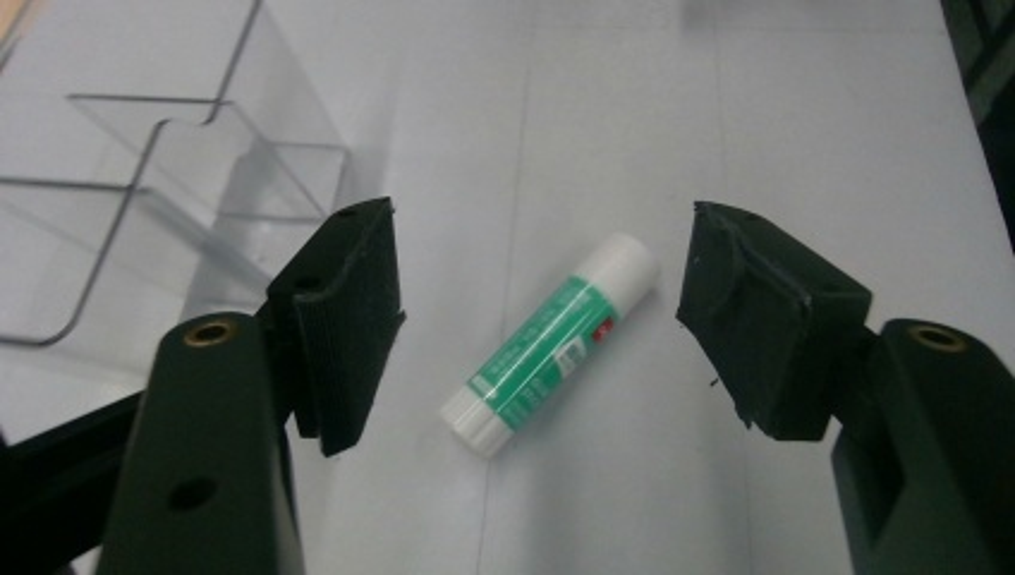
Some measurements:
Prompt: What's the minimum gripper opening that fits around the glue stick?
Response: 2.4 cm.

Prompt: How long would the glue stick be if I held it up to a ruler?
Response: 9.5 cm.

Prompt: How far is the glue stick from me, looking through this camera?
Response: 18.3 cm.

